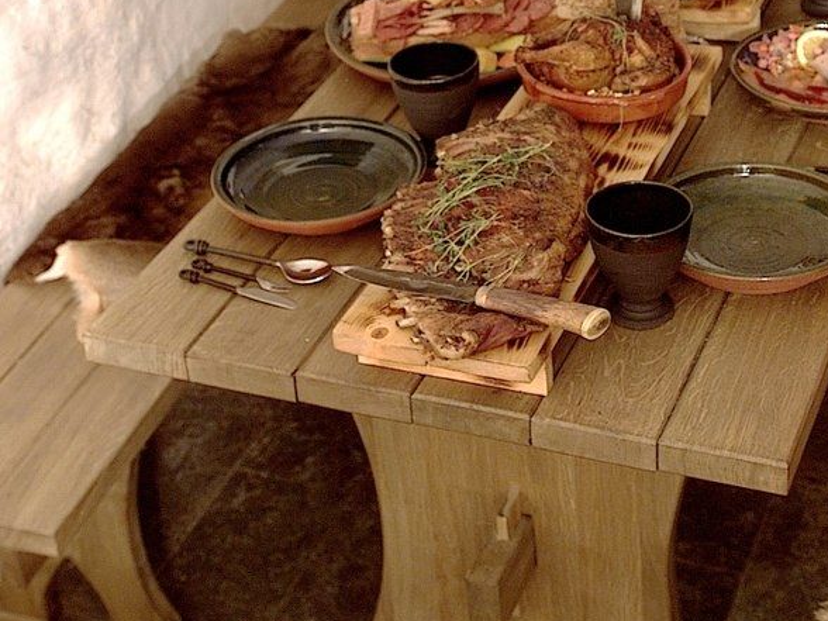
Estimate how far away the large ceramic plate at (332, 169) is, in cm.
224.6
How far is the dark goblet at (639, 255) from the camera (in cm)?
187.8
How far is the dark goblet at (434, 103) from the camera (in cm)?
221.9
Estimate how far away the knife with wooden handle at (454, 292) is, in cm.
175.6
